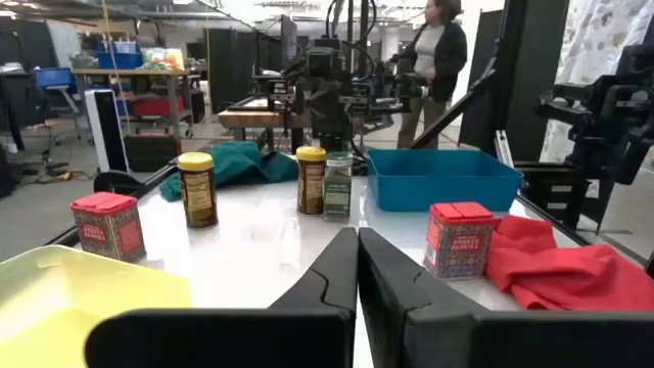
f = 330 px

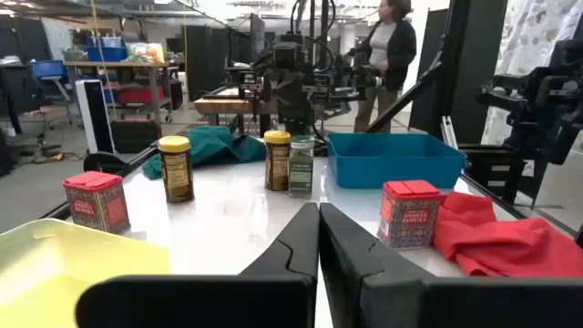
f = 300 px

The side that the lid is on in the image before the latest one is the left.
